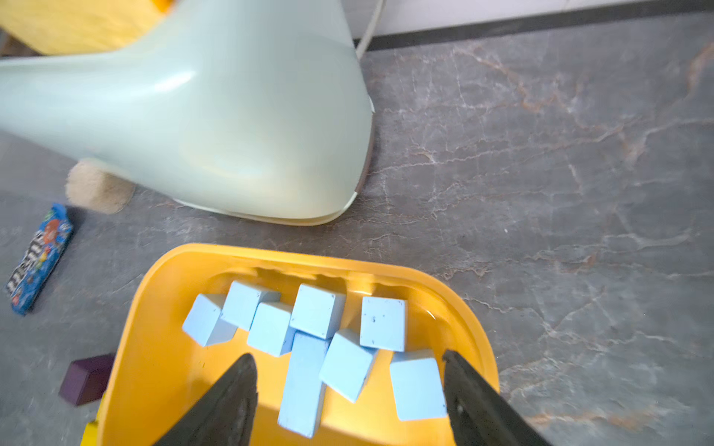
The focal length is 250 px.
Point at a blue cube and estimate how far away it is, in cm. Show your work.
Pixel: (348, 363)
Edges: (326, 354), (368, 374)
Apparent size = √((368 − 326)² + (374 − 354)²) = 47 px
Actual size ≈ 3.1 cm
Distance = focal length × actual size ÷ apparent size = 250 × 3.1 ÷ 47 = 16.5 cm
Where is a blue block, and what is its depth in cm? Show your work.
Pixel: (303, 394)
Edges: (285, 381), (324, 389)
Apparent size = √((324 − 285)² + (389 − 381)²) = 40 px
Actual size ≈ 3.1 cm
Distance = focal length × actual size ÷ apparent size = 250 × 3.1 ÷ 40 = 19.4 cm
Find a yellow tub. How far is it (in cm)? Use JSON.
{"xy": [167, 370], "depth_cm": 21.2}
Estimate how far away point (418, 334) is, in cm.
18.6
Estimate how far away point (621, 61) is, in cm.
19.4
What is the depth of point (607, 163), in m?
0.181
